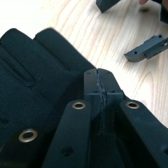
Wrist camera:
Of the two, the spot at (94,89) and the spot at (20,108), which is closest to the camera?
The spot at (94,89)

Has the spot at (128,136) got more than 1 inch of space between it and the camera? Answer yes or no.
Yes

how far away is the spot at (48,99) from the camera in this shot
Use inches. No need to be exact. Say it as you would aloud.
Five inches

How much is the distance from the spot at (128,136) to the spot at (106,92) (inches)? No need to be exact. Say it as you would aloud.
One inch

Tell me how far into the scene the spot at (106,92) sits, measured from the camera. Use inches. No need to be exact. Say it as you would aloud.
Three inches

